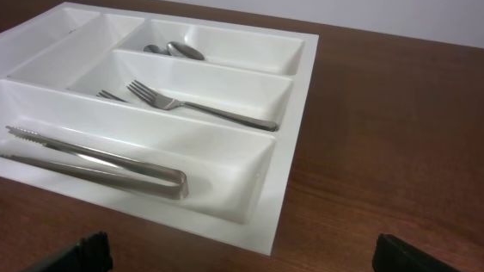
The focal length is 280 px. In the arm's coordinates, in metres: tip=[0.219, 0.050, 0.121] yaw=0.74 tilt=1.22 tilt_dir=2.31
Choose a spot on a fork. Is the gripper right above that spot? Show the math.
Fork: at (153, 98)
Spot straight below the gripper: below the image
Error right in the image ≈ -0.107 m
Error up in the image ≈ 0.246 m
Image right, in the arm's axes = (cos(yaw), sin(yaw)) = (cos(0.74), sin(0.74)) = (0.738, 0.674)
Image up, in the arm's axes = (-sin(yaw), cos(yaw)) = (-0.674, 0.738)
Move = error right × image right + error up × image up = -0.107 × (0.738, 0.674) + 0.246 × (-0.674, 0.738) = (-0.245, 0.109) m
New position = tip + move = (0.219, 0.050) + (-0.245, 0.109) = (-0.026, 0.159) m
Length of the move = √((-0.245)² + 0.109²) = 0.268 m
Lined up (within 0.02 m)? 0.268 ≥ 0.02, so no
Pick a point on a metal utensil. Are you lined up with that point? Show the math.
Metal utensil: at (180, 50)
Spot straight below the gripper: below the image
Error right in the image ≈ -0.087 m
Error up in the image ≈ 0.346 m
Image right, in the arm's axes = (cos(yaw), sin(yaw)) = (cos(0.74), sin(0.74)) = (0.738, 0.674)
Image up, in the arm's axes = (-sin(yaw), cos(yaw)) = (-0.674, 0.738)
Move = error right × image right + error up × image up = -0.087 × (0.738, 0.674) + 0.346 × (-0.674, 0.738) = (-0.297, 0.197) m
New position = tip + move = (0.219, 0.050) + (-0.297, 0.197) = (-0.078, 0.247) m
Length of the move = √((-0.297)² + 0.197²) = 0.356 m
Lined up (within 0.02 m)? 0.356 ≥ 0.02, so no
